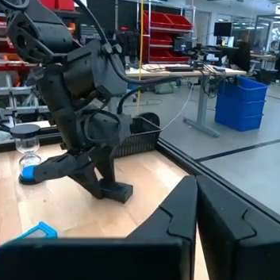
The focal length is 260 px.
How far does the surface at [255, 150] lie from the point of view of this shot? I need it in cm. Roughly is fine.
267
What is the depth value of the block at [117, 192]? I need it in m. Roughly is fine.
0.43
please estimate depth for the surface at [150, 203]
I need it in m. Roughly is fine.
0.43
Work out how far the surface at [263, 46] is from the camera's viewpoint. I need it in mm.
5182
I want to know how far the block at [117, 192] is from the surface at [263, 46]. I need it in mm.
5812
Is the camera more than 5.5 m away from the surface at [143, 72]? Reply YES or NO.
NO
